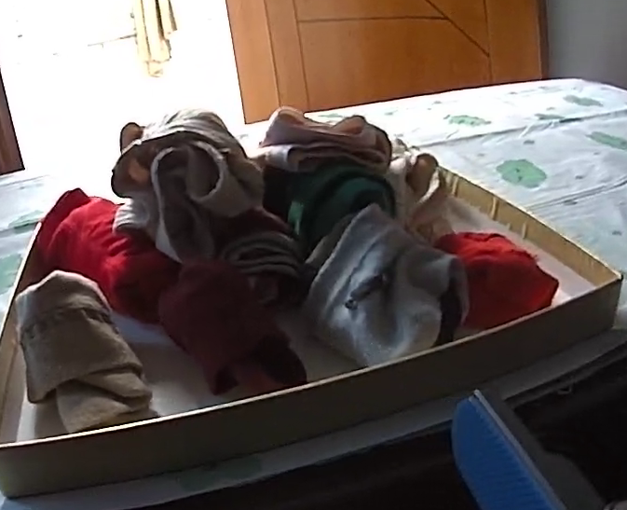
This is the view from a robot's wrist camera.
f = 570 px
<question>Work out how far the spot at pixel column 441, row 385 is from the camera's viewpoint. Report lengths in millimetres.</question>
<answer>approx. 236 mm</answer>
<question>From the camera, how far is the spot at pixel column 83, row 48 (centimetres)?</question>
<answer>approx. 256.4 cm</answer>
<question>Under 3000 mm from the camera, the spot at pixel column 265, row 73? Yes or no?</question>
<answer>yes</answer>
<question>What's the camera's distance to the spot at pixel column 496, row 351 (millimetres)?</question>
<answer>approx. 239 mm</answer>
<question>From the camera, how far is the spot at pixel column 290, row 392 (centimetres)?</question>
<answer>approx. 21.1 cm</answer>
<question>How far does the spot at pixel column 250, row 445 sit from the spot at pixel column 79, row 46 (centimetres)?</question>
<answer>approx. 282.1 cm</answer>
